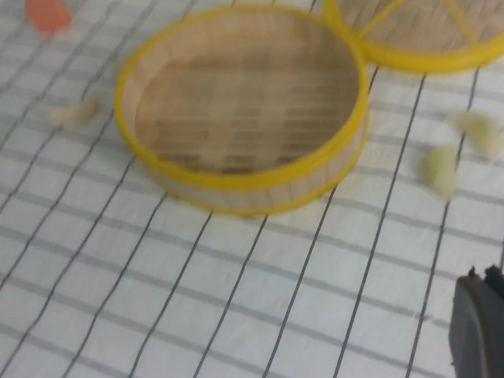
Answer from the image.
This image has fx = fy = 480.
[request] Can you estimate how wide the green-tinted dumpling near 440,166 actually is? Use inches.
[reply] 1.3
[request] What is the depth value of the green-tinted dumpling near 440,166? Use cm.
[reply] 40.4
